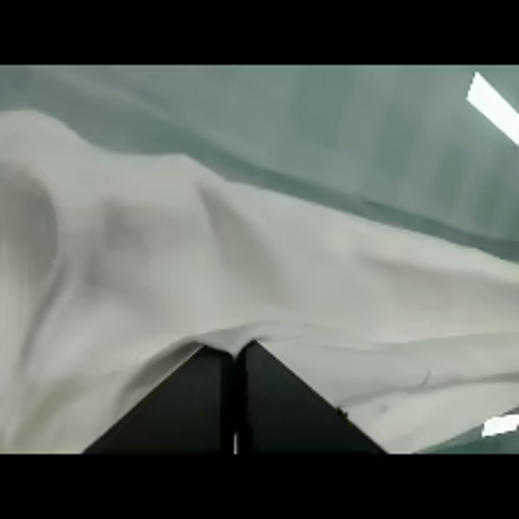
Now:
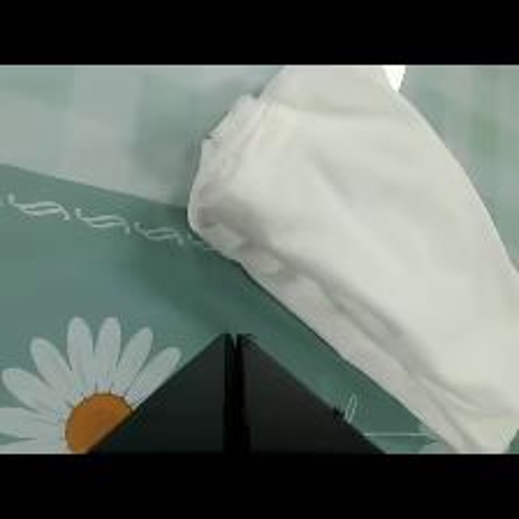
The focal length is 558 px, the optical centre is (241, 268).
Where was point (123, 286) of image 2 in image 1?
out of view
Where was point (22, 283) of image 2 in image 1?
out of view
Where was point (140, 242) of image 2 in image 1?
out of view
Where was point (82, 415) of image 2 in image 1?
out of view
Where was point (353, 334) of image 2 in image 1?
out of view
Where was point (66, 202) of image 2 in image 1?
out of view
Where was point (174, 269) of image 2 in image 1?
out of view
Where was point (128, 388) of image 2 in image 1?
out of view
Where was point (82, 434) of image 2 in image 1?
out of view
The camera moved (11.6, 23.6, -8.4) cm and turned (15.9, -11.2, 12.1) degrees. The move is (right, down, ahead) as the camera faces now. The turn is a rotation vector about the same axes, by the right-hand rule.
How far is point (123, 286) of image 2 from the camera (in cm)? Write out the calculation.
Same point in image 1: out of view, so can't triangulate
Depth ≈ 31.3 cm
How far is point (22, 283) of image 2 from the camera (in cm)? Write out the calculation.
Same point in image 1: out of view, so can't triangulate
Depth ≈ 28.3 cm
